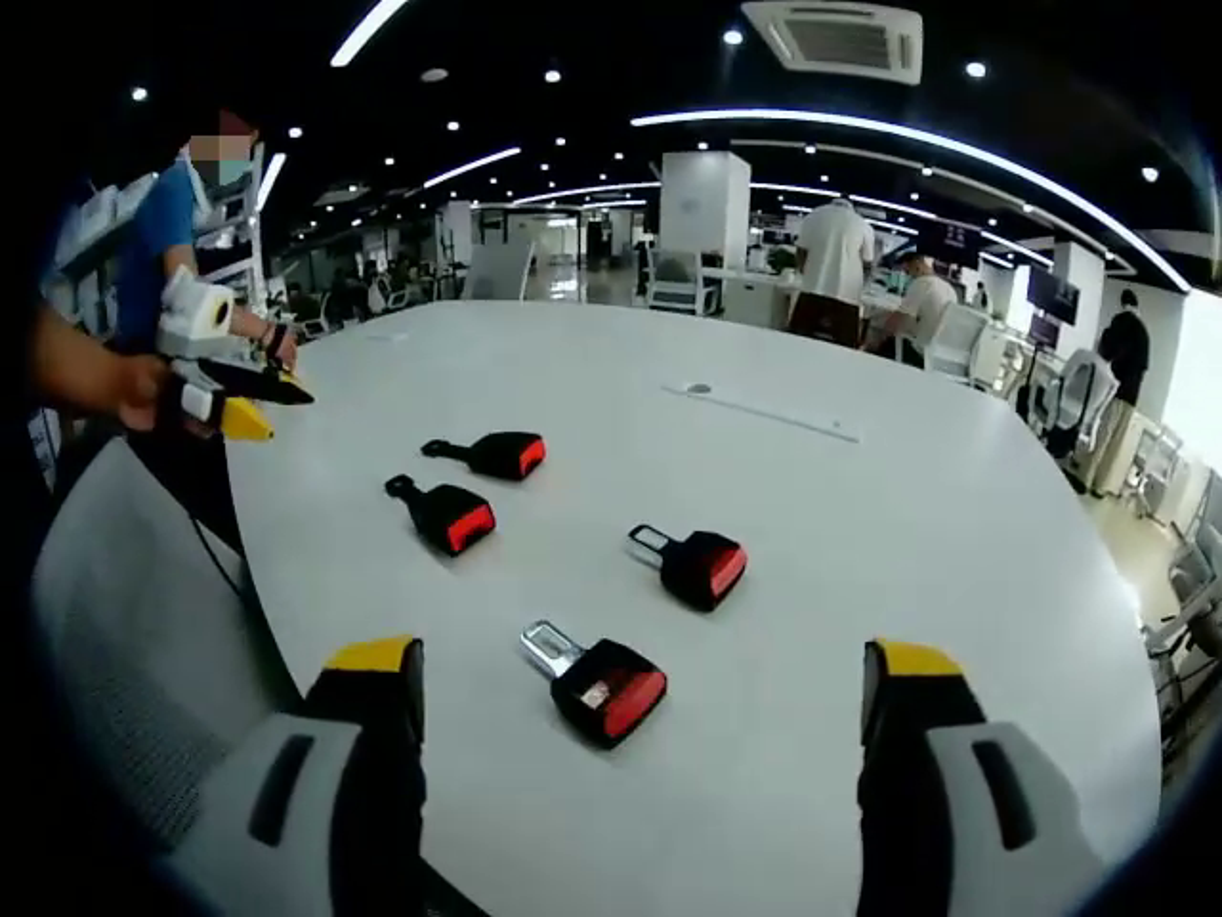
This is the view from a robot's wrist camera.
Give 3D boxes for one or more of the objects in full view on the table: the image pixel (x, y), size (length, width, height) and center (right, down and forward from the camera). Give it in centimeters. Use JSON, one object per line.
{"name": "black seat belt buckle", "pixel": [604, 690], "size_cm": [9.1, 4.9, 3.1], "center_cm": [-2.1, 12.0, 19.9]}
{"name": "black seat belt buckle", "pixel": [701, 570], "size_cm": [9.0, 4.6, 3.0], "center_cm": [4.7, 7.3, 27.8]}

